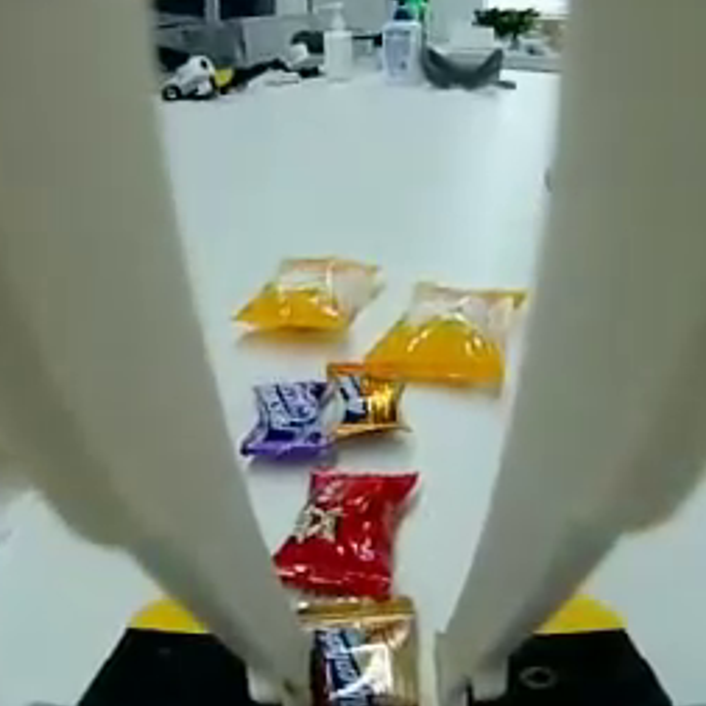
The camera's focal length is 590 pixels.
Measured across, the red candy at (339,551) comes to 24 mm.
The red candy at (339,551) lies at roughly 133 mm from the camera.
